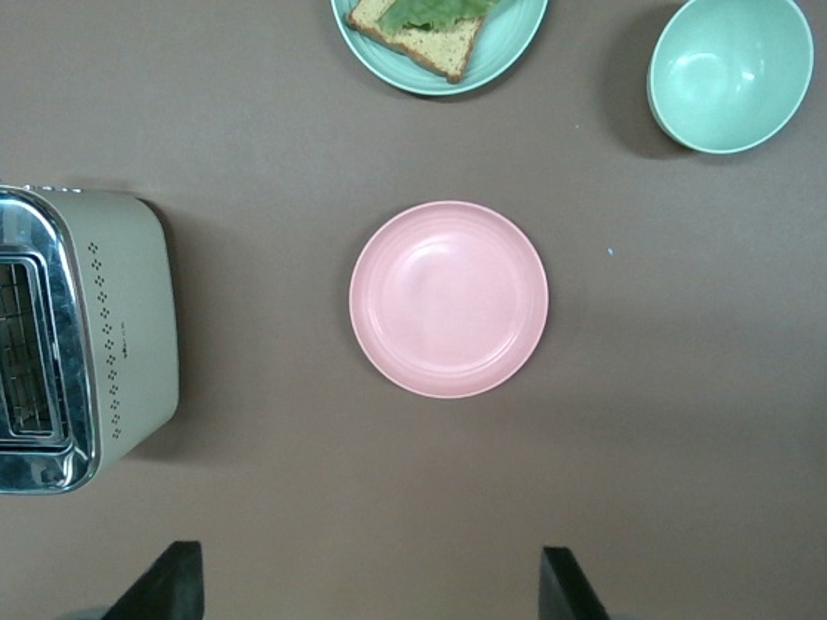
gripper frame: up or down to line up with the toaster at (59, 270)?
up
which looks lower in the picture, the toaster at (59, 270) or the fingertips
the fingertips
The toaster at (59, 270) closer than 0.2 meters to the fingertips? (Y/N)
N
